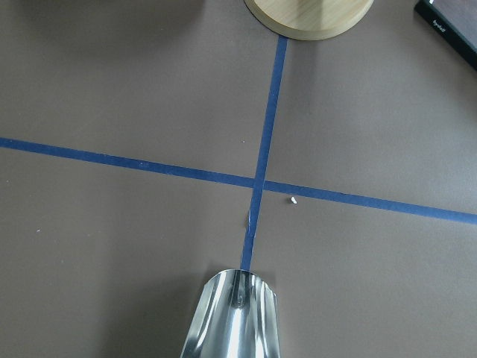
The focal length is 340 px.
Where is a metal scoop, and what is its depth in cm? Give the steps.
Pixel: (234, 324)
Opposite edges: (194, 313), (276, 313)
Span in pixels = 276 - 194 = 82 px
True span ≈ 8.0 cm
Distance = focal length × true span / span in pixels = 340 × 8.0 / 82 = 33.2 cm
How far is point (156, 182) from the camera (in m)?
0.355
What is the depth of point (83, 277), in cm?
35.0
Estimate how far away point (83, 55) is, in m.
0.360
